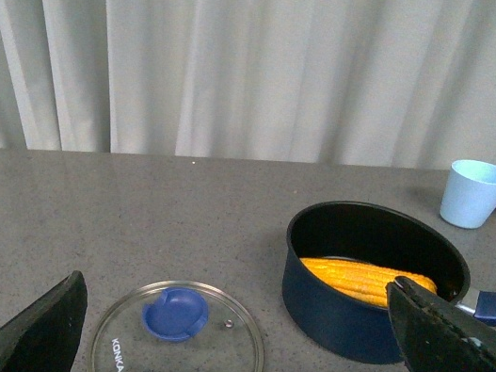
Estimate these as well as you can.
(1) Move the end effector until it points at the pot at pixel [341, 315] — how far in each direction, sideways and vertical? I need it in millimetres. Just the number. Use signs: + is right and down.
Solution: +116, +175
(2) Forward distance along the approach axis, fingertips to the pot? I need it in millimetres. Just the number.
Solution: 159
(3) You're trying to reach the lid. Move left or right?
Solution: left
